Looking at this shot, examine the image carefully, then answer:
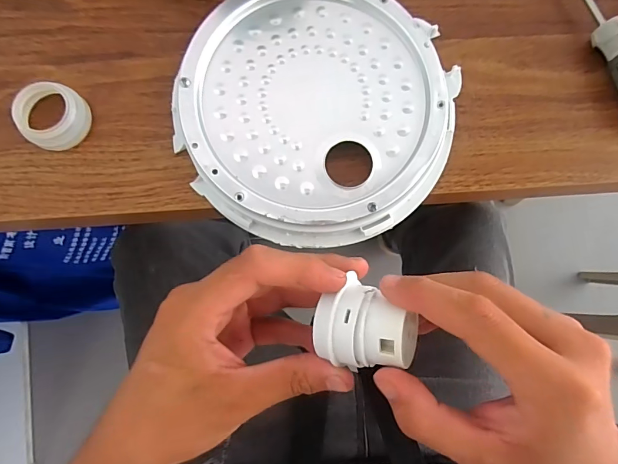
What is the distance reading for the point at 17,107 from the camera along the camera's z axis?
0.926 ft

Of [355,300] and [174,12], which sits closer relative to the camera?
[355,300]

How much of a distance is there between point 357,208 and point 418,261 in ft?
0.933

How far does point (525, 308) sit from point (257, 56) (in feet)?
0.799

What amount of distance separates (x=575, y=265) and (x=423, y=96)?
3.326 ft

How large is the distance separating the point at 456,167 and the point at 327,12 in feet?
0.485

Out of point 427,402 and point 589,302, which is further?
point 589,302

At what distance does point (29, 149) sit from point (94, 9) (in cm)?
11.5

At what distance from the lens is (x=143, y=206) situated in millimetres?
289

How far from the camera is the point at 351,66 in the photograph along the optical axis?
294 millimetres

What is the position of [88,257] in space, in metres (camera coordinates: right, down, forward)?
(-0.445, 0.054, 0.836)

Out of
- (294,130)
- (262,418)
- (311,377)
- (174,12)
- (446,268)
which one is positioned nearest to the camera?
(311,377)

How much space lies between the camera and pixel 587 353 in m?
0.147

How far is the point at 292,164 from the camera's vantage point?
0.917ft

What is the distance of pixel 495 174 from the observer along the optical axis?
11.43 inches

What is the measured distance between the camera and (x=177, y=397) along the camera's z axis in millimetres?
173

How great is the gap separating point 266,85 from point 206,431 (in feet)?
0.740

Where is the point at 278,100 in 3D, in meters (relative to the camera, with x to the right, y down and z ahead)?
(-0.021, -0.093, 0.290)

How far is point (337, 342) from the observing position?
0.565 feet

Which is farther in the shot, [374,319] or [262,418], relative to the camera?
[262,418]

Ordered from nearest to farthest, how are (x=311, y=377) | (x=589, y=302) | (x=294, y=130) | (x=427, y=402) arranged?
(x=427, y=402)
(x=311, y=377)
(x=294, y=130)
(x=589, y=302)

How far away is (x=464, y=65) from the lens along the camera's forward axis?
30.9cm

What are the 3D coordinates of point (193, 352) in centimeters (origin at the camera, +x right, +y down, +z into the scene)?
(-5.0, 5.3, 17.5)
